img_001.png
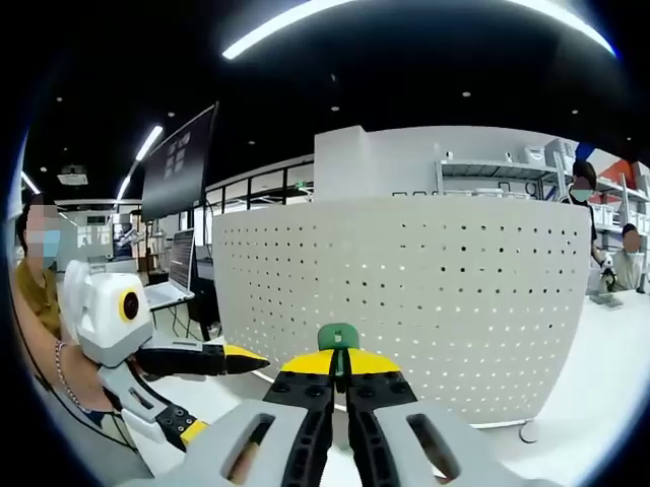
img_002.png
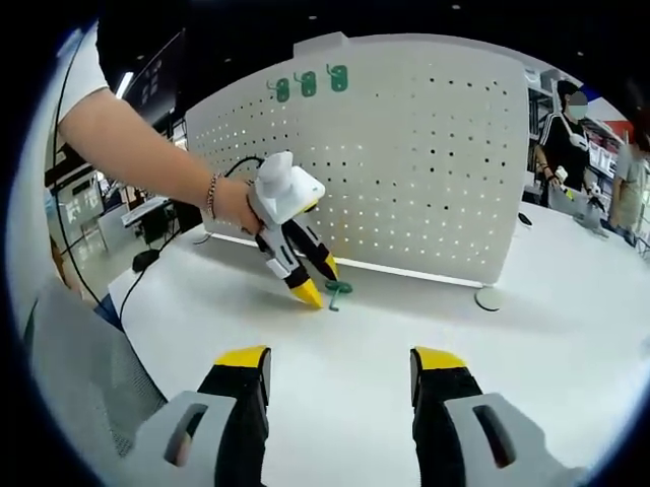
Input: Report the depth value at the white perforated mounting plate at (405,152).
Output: 26.3 centimeters.
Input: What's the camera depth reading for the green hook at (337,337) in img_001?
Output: 12.2 centimeters.
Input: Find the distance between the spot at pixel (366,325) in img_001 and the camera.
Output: 29.3 centimeters.
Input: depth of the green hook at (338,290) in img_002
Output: 32.3 centimeters.
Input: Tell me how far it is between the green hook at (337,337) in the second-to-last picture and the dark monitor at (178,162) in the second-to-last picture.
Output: 81.8 centimeters.
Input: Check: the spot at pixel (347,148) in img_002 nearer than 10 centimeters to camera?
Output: No.
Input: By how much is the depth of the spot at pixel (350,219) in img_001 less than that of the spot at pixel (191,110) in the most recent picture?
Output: 7.7 centimeters.
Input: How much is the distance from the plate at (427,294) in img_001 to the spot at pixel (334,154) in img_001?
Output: 290.8 centimeters.
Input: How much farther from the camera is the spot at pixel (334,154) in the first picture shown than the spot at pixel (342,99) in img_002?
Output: 255.0 centimeters.
